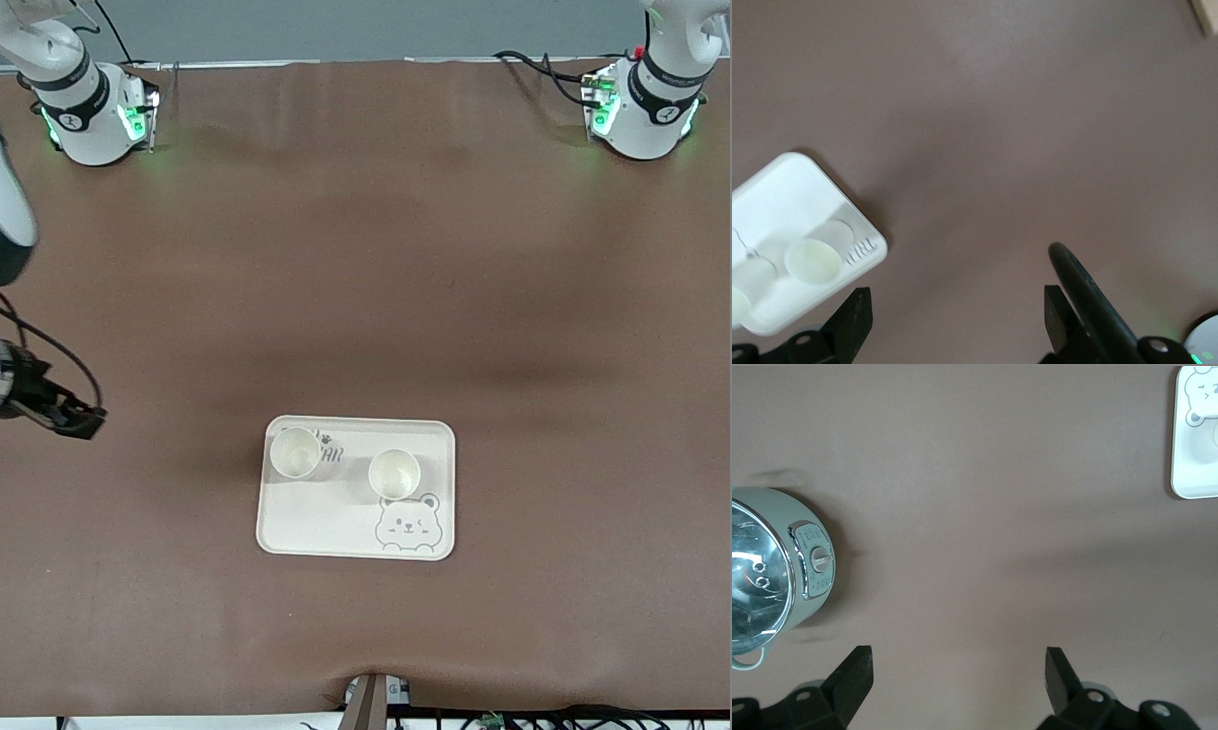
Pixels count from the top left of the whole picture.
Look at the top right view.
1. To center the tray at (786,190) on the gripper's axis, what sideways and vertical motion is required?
27.8 centimeters to the left and 1.5 centimeters up
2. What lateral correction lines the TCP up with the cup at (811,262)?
22.0 centimeters to the left
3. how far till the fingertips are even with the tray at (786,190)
about 28.8 centimeters
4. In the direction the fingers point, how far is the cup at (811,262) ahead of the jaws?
about 24.3 centimeters
